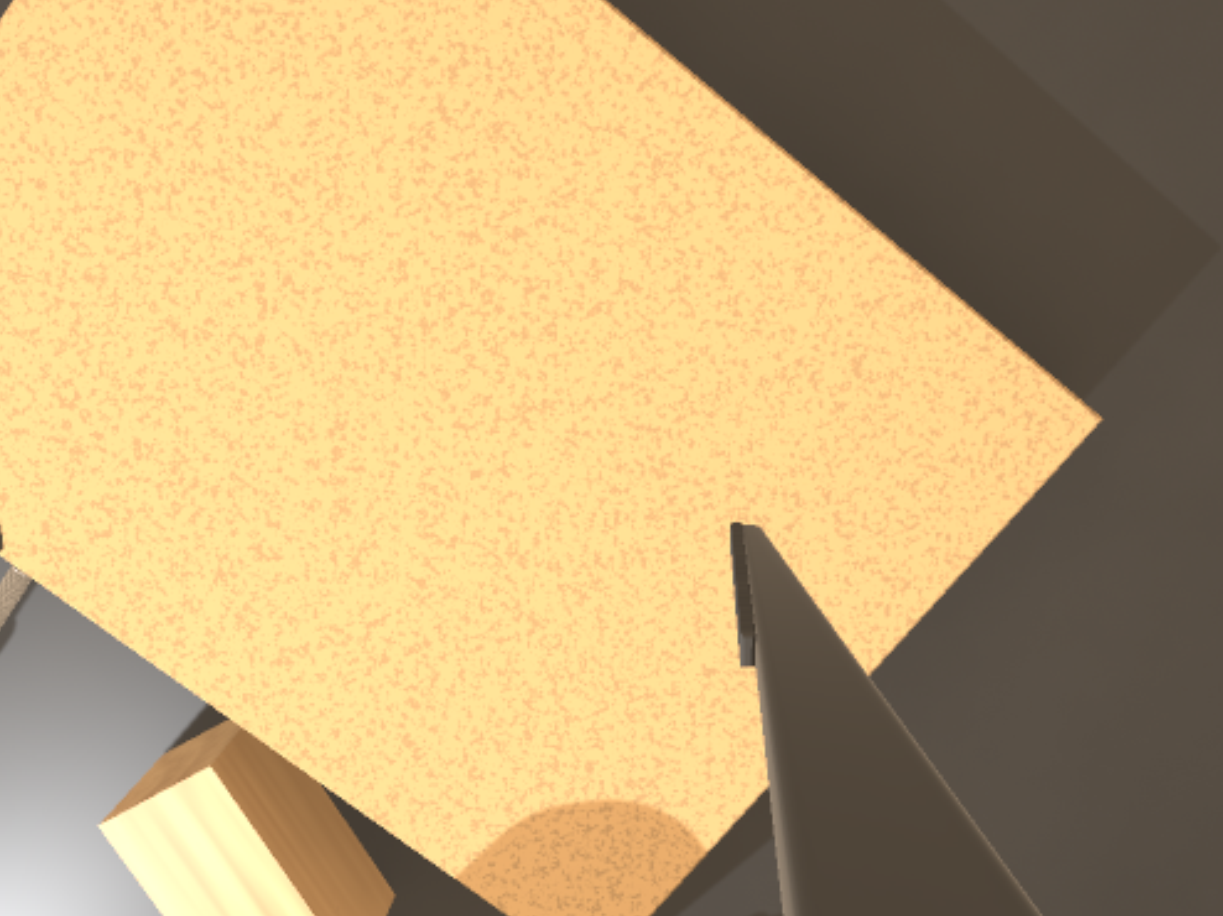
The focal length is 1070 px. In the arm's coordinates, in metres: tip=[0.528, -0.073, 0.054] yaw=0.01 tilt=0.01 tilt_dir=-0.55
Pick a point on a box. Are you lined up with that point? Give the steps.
Box: pixel (449, 347)
Where the gripper would land: (481, 407)
Error right in the image ≈ -0.007 m
Error up in the image ≈ 0.013 m
Image right, in the arm's axes = (cos(yaw), sin(yaw)) = (cos(0.01), sin(0.01)) = (1.000, 0.010)
Image up, in the arm's axes = (-sin(yaw), cos(yaw)) = (-0.010, 1.000)
Move = error right * image right + error up * image up = -0.007 * (1.000, 0.010) + 0.013 * (-0.010, 1.000) = (-0.007, 0.013) m
Goal = tip + move = (0.528, -0.073) + (-0.007, 0.013) = (0.521, -0.060) m
Distance to move = sqrt((-0.007)^2 + 0.013^2) = 0.015 m
Lined up (within 0.02 m)? 0.015 < 0.02, so yes
